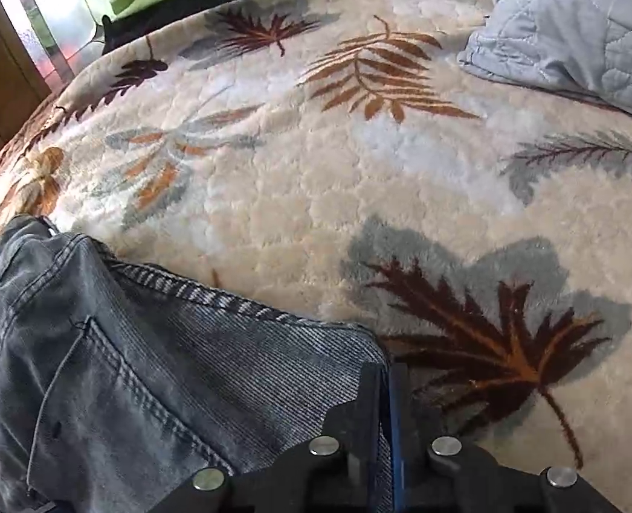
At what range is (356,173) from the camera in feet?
0.720

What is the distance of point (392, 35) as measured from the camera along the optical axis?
0.300m

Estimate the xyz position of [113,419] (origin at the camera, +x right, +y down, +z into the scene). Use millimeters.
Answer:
(-93, 69, 135)

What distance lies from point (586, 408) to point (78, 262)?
0.851 ft

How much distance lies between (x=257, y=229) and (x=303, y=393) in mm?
106

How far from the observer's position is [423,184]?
20.7 centimetres

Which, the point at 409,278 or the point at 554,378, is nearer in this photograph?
the point at 554,378

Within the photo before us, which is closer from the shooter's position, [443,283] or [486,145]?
[443,283]

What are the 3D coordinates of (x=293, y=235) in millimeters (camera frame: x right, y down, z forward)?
(-13, -11, 203)

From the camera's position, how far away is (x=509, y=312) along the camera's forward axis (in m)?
0.158

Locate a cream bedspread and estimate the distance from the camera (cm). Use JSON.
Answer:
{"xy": [433, 187], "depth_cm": 20.5}

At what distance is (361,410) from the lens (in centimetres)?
9.1

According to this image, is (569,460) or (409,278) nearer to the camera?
(569,460)

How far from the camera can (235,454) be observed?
0.125 metres

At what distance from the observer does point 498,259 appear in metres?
0.174

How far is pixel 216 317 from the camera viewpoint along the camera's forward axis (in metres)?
0.159

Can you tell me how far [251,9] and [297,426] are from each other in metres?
0.419

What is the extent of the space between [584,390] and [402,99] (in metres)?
0.225
